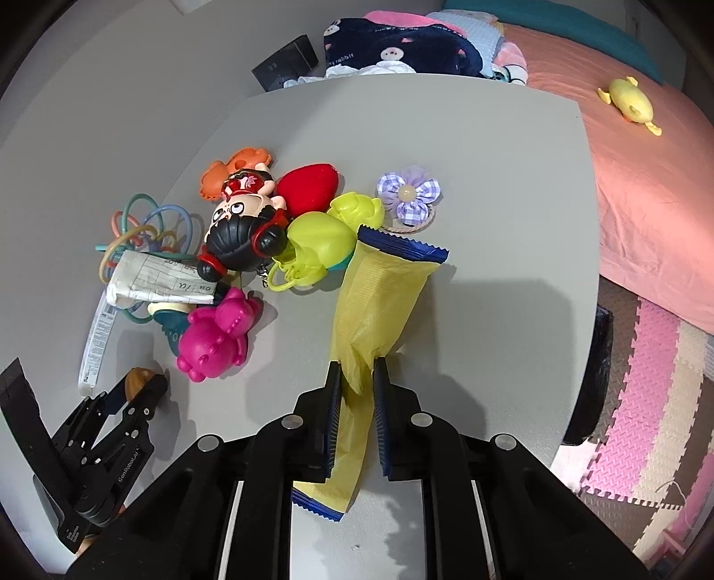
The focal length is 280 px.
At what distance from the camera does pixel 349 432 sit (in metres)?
0.110

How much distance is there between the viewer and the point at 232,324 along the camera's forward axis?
0.153 m

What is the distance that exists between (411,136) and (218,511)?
0.827 ft

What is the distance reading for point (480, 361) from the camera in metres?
0.128

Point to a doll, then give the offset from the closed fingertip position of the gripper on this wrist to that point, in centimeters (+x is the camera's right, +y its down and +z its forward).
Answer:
[242, 226], offset (-7.1, -8.1, 2.4)

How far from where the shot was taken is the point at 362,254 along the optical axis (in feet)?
0.396

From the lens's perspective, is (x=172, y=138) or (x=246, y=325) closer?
(x=246, y=325)

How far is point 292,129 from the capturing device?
25.4 centimetres

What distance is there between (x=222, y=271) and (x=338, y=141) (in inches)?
6.11

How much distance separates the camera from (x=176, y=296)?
0.150 meters

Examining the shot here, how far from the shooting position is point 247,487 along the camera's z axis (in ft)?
0.160

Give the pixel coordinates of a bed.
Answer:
(647,178)

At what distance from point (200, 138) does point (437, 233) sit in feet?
1.329

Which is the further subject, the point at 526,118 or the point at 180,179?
the point at 180,179

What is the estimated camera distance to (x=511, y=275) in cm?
13.6

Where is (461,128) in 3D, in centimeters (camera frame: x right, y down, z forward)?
(8.6, -14.3, 18.3)

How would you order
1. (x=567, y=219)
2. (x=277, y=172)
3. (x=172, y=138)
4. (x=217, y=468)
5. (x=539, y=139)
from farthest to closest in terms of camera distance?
(x=172, y=138)
(x=277, y=172)
(x=539, y=139)
(x=567, y=219)
(x=217, y=468)

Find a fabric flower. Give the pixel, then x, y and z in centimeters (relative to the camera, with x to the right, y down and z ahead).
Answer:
[408, 194], at (3.2, -6.5, 15.9)

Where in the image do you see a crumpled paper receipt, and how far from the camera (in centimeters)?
(155, 278), 14.7 centimeters

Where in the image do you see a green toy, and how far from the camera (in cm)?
(321, 241), 14.1 cm

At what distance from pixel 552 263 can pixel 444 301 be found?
2.82 inches

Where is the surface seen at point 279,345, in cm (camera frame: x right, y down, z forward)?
(-5.0, 2.9, 16.8)

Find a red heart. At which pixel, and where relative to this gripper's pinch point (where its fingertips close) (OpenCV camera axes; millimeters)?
(309,185), offset (-35, -116, 47)
